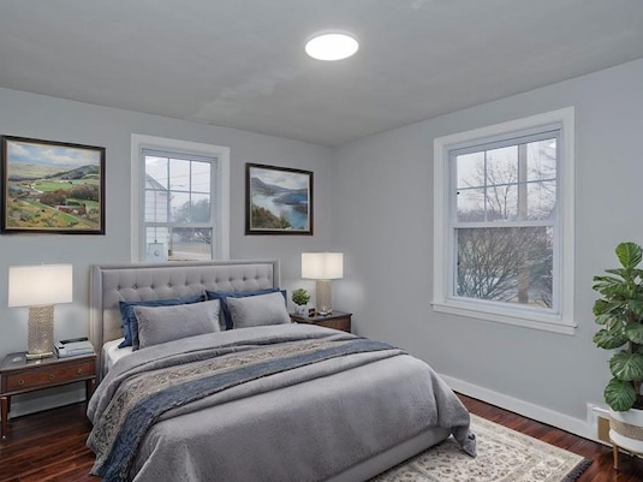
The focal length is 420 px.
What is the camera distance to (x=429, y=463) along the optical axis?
2.65 meters

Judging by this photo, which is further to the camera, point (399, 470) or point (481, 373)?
point (481, 373)

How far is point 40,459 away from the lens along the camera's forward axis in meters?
2.60

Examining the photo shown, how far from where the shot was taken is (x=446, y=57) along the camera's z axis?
2.73 meters

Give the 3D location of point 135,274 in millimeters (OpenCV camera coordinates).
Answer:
(-1649, 298, 3626)

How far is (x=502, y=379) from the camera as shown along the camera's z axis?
362 centimetres

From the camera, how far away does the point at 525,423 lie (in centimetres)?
330

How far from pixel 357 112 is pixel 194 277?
218 cm

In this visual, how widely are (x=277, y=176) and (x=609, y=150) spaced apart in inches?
122

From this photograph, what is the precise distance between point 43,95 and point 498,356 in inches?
172

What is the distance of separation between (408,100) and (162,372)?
2802 mm

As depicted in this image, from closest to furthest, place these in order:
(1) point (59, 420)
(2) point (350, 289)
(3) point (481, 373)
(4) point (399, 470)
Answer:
(4) point (399, 470)
(1) point (59, 420)
(3) point (481, 373)
(2) point (350, 289)

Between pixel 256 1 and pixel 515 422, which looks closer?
pixel 256 1

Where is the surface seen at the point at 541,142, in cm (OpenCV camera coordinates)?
(177, -79, 346)

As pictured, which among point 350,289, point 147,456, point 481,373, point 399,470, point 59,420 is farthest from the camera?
point 350,289

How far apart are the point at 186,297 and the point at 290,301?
1.38 metres

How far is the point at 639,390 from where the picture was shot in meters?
2.73

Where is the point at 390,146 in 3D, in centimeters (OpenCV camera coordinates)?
(73, -102, 454)

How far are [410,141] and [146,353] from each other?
3.16 meters

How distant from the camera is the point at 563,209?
3245mm

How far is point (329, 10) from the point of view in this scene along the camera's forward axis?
7.06 ft

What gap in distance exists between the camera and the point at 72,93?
129 inches

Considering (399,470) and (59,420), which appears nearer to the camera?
(399,470)
